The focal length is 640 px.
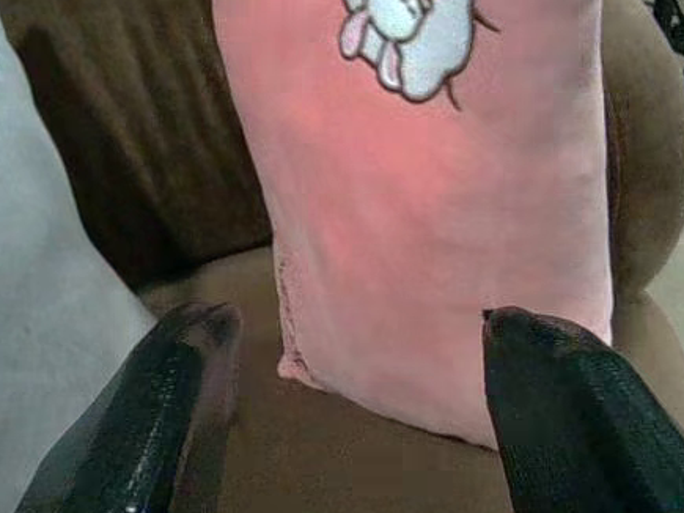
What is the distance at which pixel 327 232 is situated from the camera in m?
0.413

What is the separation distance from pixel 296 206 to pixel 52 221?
18.8 centimetres

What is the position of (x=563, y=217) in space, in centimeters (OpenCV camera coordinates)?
(12.0, -2.1, 35.5)

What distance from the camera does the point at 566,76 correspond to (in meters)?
0.310

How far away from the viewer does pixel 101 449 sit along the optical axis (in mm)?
62

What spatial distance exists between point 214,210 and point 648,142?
39.2 centimetres

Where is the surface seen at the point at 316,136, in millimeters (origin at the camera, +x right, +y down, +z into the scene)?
(-15, -70, 380)

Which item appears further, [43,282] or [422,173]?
[43,282]

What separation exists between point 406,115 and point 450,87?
0.028 m

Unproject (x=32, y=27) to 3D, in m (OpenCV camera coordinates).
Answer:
(-0.272, -0.202, 0.555)

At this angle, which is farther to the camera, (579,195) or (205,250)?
(205,250)

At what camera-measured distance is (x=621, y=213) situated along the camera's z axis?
1.688 feet

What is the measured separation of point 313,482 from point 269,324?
168 mm

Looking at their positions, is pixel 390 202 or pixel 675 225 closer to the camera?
pixel 390 202

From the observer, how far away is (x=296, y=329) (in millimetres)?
509

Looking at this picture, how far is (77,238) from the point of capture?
1.597 ft

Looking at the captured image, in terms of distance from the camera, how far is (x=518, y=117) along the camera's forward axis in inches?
12.46

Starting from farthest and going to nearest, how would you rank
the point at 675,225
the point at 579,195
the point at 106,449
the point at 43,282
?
1. the point at 675,225
2. the point at 43,282
3. the point at 579,195
4. the point at 106,449

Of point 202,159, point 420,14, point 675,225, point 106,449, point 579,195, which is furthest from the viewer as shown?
point 202,159

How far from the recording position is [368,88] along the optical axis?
34.0 centimetres

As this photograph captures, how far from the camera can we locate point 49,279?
443 millimetres

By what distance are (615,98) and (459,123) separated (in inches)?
8.80
